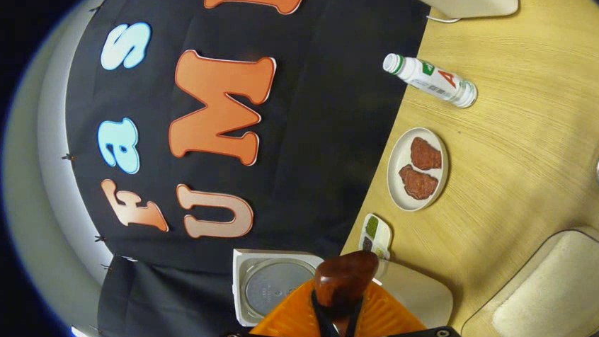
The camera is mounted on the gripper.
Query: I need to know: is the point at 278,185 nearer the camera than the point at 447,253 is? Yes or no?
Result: No.
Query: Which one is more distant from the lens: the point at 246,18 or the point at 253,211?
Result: Looks like the point at 253,211.
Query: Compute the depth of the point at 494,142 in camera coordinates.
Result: That's 28.4 centimetres.
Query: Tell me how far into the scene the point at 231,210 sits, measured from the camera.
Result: It's about 85.0 centimetres away.
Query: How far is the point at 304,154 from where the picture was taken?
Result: Approximately 75.4 centimetres.
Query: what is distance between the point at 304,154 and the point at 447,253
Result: Roughly 54.2 centimetres in a straight line.
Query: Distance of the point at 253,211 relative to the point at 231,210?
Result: About 8.6 centimetres apart.
